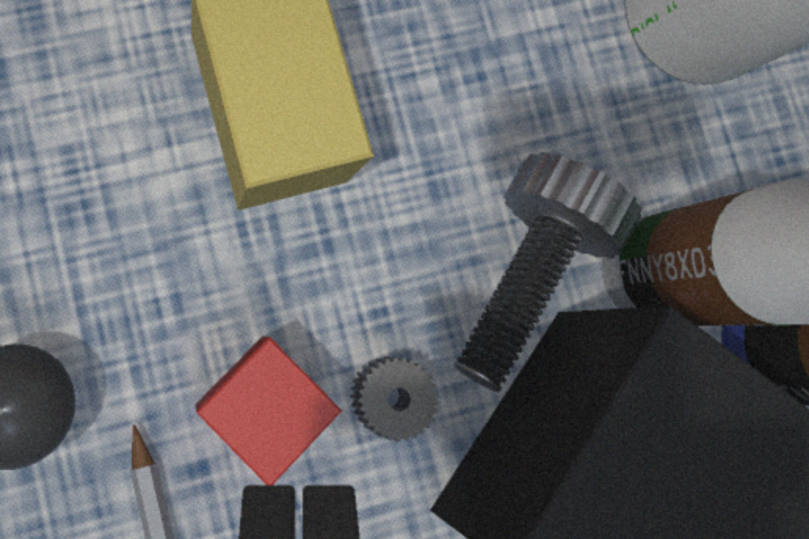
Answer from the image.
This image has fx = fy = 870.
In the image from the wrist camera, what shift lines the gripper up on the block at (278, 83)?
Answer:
left by 0.6 cm, up by 3.4 cm
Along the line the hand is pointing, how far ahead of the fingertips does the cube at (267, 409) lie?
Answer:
about 14.6 cm
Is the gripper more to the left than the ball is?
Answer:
nope
